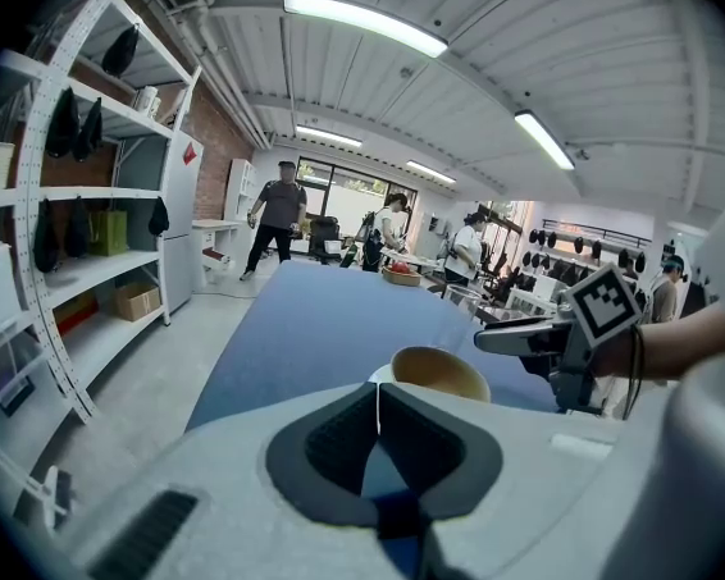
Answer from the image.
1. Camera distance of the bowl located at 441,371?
Maybe 0.23 metres.
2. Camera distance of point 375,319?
Maybe 0.43 metres.
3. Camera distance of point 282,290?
Maybe 0.48 metres.
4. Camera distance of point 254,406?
Maybe 0.17 metres.
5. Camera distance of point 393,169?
Maybe 4.69 metres.
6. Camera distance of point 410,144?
Maybe 2.99 metres.
